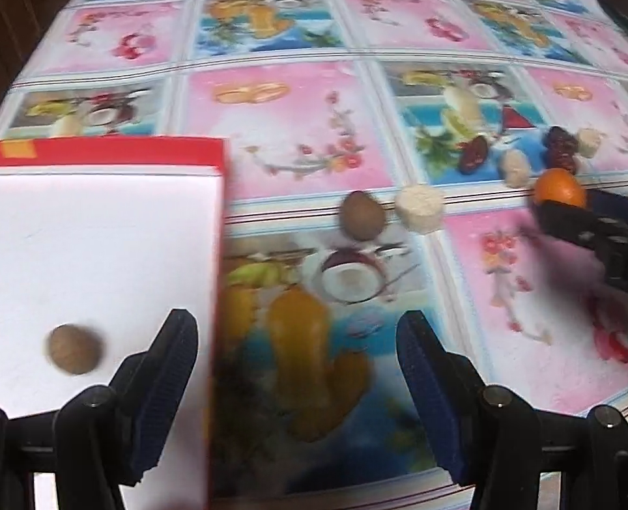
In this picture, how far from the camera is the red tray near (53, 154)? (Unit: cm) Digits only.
19.3
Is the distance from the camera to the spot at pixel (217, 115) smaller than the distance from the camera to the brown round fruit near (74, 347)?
No
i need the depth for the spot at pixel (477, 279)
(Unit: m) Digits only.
0.195
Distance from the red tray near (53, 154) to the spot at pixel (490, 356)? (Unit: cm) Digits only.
25.8
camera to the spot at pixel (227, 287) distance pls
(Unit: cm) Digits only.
18.8
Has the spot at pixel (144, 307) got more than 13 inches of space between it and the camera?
No
